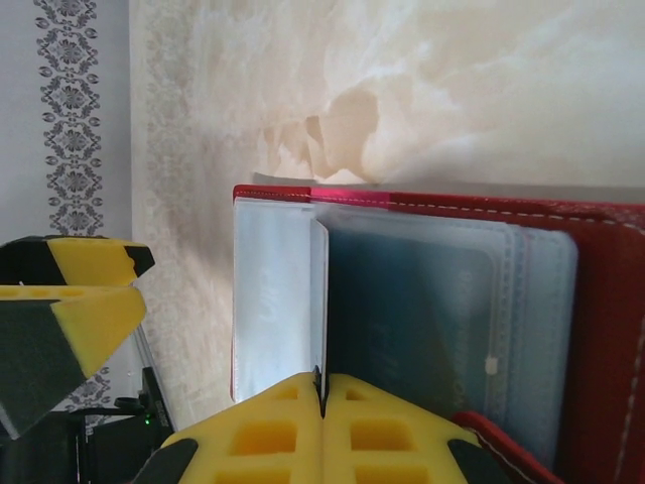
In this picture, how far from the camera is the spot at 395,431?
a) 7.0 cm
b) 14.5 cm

a

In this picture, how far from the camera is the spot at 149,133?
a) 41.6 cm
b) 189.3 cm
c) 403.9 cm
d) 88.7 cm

a

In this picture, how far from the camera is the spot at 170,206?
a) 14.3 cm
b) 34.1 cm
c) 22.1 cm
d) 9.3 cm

b

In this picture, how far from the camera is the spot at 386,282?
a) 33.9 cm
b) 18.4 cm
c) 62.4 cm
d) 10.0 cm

d

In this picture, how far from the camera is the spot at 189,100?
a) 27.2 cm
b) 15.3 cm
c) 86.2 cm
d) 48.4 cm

a

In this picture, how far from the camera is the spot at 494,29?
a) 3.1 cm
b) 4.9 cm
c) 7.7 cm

c

